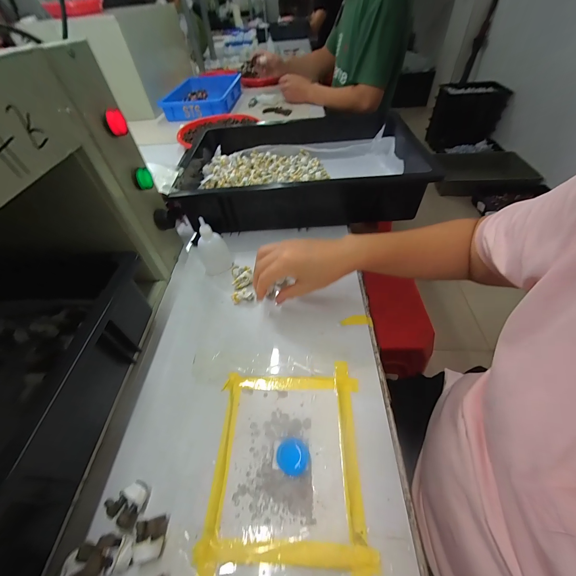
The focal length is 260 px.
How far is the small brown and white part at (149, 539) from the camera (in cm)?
21.3
